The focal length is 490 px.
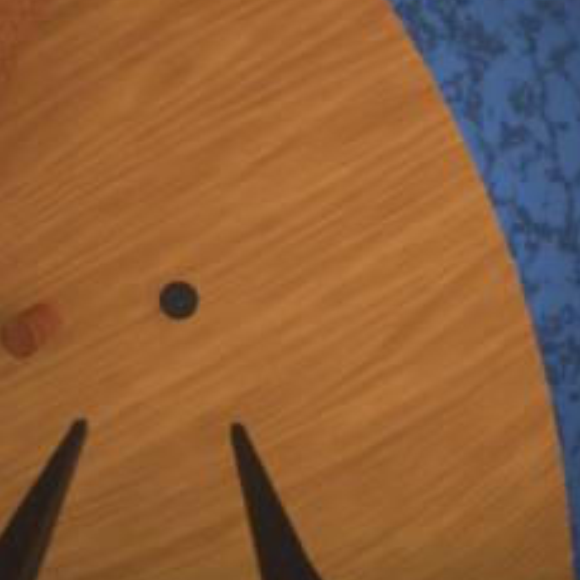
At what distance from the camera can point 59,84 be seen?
0.799 ft

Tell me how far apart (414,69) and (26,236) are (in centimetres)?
26.9

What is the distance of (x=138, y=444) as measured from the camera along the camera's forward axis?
287 mm

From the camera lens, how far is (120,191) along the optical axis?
26.2 centimetres

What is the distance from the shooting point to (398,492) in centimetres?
33.8

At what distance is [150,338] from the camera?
279mm

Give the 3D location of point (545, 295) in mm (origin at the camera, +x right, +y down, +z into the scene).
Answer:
(855, 26, 1470)

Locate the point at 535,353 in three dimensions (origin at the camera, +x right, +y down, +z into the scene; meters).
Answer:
(0.195, 0.050, 0.349)

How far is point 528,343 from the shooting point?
0.346m

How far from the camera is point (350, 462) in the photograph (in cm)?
32.3

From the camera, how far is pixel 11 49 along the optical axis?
216mm

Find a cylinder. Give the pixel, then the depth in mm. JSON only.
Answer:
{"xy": [31, 330], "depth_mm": 212}

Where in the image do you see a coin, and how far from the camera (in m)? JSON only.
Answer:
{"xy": [178, 300], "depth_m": 0.277}
